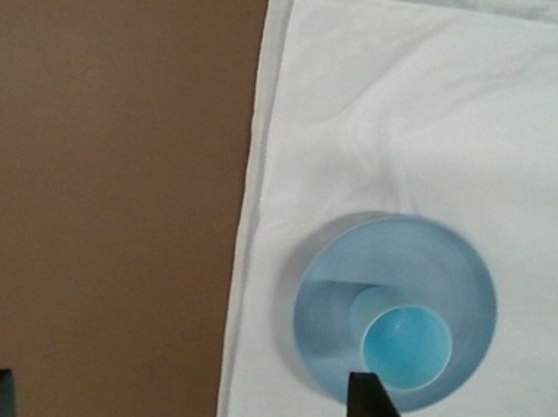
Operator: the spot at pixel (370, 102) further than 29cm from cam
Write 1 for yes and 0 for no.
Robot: 1
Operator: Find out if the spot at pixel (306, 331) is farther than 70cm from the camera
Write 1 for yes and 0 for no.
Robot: 0
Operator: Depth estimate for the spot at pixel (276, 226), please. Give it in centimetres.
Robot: approx. 54.2cm
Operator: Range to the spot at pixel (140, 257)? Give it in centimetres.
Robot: approx. 52.5cm
